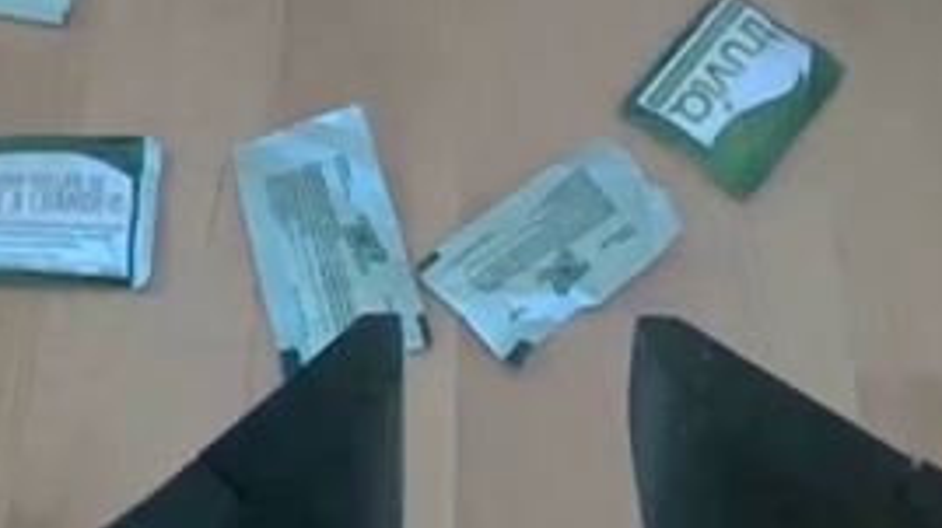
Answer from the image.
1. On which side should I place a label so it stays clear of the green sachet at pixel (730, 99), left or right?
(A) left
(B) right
A
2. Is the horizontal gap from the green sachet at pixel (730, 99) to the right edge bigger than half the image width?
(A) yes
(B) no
B
